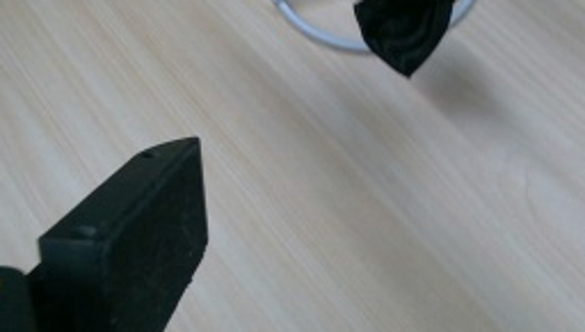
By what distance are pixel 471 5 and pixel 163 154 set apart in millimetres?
247

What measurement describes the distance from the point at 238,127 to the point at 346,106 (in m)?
0.061

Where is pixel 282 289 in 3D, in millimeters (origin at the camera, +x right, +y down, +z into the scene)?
(-4, 61, 254)

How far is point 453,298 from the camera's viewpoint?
0.780 feet

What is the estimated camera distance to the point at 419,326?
238 mm

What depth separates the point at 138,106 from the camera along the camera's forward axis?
298 millimetres

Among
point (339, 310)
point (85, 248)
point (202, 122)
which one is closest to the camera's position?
point (85, 248)

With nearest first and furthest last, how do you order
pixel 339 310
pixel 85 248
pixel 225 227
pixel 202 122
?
pixel 85 248 < pixel 339 310 < pixel 225 227 < pixel 202 122

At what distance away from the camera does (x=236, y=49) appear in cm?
29.8

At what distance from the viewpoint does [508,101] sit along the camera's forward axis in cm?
26.1

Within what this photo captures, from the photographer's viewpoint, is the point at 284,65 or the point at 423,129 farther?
the point at 284,65

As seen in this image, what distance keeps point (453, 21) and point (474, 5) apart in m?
0.019

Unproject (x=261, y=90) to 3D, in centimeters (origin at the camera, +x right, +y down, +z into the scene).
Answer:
(-1.7, -4.4, 28.8)

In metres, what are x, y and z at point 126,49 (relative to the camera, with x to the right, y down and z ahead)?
(-0.099, -0.071, 0.311)

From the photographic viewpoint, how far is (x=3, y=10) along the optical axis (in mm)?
334

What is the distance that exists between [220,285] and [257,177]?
0.190ft

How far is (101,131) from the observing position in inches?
11.67

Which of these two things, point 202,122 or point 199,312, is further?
point 202,122

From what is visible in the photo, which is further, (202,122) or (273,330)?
(202,122)

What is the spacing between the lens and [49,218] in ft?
0.939

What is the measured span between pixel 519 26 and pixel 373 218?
0.142 meters

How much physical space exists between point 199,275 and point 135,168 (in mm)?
184

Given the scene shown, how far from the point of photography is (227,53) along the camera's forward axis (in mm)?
299
